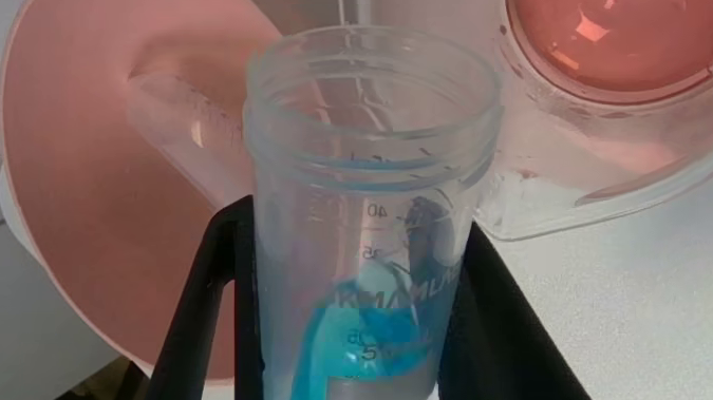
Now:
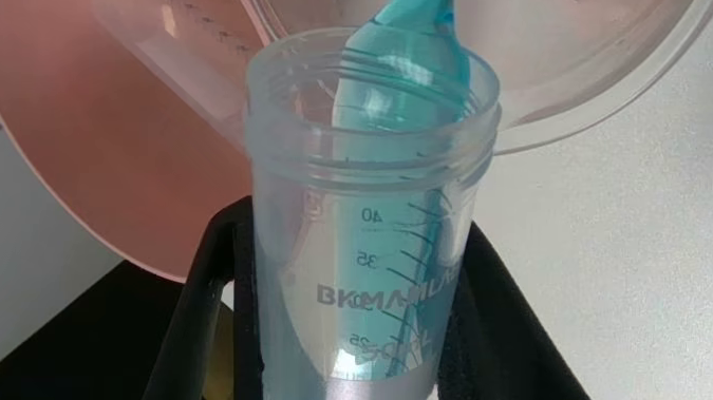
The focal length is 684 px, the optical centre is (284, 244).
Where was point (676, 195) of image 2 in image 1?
[671, 324]
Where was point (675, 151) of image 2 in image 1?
[670, 281]
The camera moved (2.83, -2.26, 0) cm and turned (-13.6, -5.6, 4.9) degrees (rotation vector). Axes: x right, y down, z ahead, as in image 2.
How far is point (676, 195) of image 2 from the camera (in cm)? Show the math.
Same point in image 1: (671, 324)
Lens distortion: small
With the camera's turn undone = (671, 324) rotated by (13.6, 5.6, -4.9) degrees = (766, 122)
Shift in x = 766 - 676 = 90 px
Pixels from centre = 766 - 284 = 482 px
Depth = (focal length * move right - pixels from centre * move ahead) / shift = (684 * 2.83 - 482 * 0) / 90 = (1935.72 - 0) / 90 = 1935.72 / 90 = 21.5 cm
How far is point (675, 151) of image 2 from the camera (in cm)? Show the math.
Same point in image 1: (670, 281)
Lens distortion: small
With the camera's turn undone = (670, 281) rotated by (13.6, 5.6, -4.9) degrees = (768, 75)
Shift in x = 768 - 675 = 93 px
Pixels from centre = 768 - 284 = 484 px
Depth = (focal length * move right - pixels from centre * move ahead) / shift = (684 * 2.83 - 484 * 0) / 93 = (1935.72 - 0) / 93 = 1935.72 / 93 = 20.8 cm
